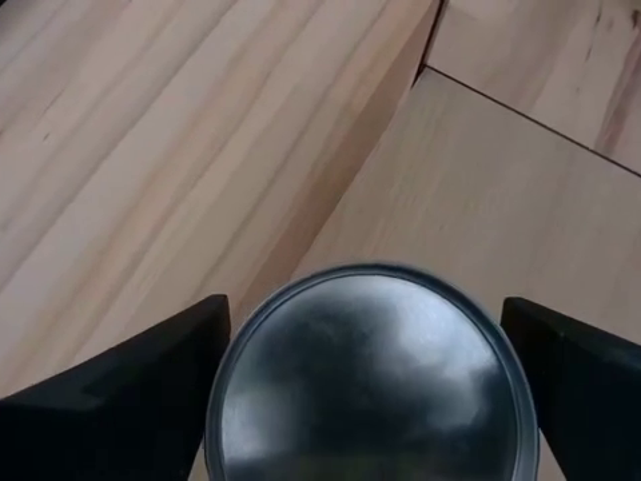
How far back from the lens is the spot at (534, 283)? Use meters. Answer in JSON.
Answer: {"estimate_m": 0.192}
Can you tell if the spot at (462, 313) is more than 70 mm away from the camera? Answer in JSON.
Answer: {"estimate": true}
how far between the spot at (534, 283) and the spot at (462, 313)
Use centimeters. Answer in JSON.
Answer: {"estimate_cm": 11.6}
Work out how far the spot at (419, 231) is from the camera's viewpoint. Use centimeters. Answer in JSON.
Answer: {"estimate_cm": 19.9}
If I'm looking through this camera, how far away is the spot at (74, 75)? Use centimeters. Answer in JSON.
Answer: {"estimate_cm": 28.1}
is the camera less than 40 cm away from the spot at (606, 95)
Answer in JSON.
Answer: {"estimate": true}
